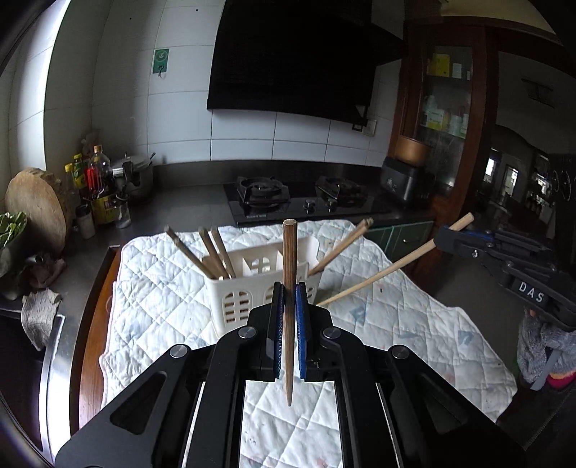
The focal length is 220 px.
> Report the point-to-point distance between pixel (260,61) and pixel (457,278).
a) 1711 mm
b) 1037 mm
c) 2824 mm
a
> which is nearer, pixel (452,196) or pixel (260,61)
a) pixel (452,196)
b) pixel (260,61)
b
> Hey, which is nearer the camera, pixel (457,278) or pixel (156,283)?
a) pixel (457,278)
b) pixel (156,283)
b
> please estimate depth for pixel (402,123)
a) 2206 mm
b) 1224 mm
b
> At what distance from the camera does pixel (463,116) appear?
a) 853 mm
b) 562 mm
a
> Please tell me the depth of pixel (170,310) as seen from the camera.
a) 1063 mm
b) 208 mm
c) 617 mm
d) 358 mm
d
